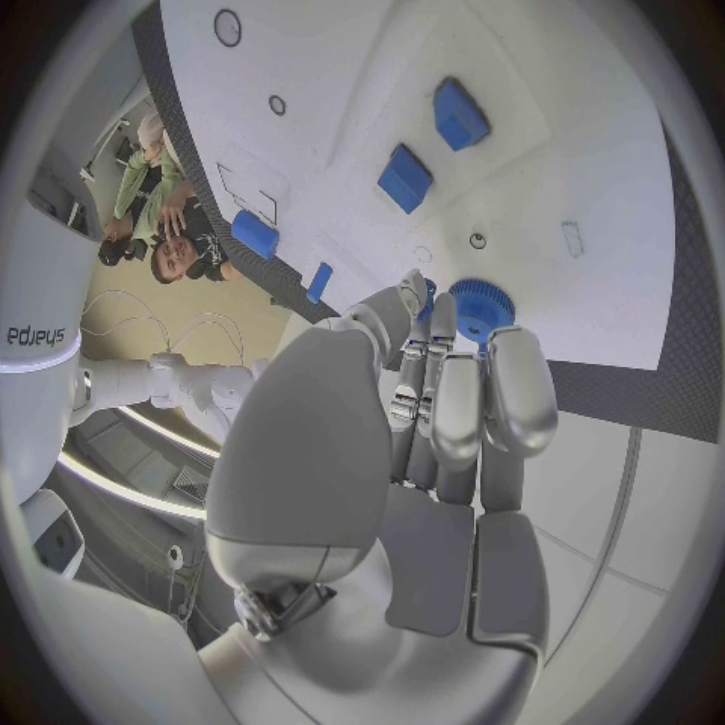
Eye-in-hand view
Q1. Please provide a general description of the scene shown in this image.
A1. A metallic grey robotic hand reaches over a white work surface on which several blue objects are placed. Outlines and small ring shapes are also visible on the surface. People and white robotic equipment can be seen in the background on the left.

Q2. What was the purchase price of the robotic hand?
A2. The price of the robotic hand cannot be determined from the photo.

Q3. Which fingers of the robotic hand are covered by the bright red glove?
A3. None; the hand is bare and grey.

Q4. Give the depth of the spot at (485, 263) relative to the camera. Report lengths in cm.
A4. 12.0 cm

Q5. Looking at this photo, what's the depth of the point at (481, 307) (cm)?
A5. 14.1 cm

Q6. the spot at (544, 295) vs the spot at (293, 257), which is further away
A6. the spot at (293, 257)

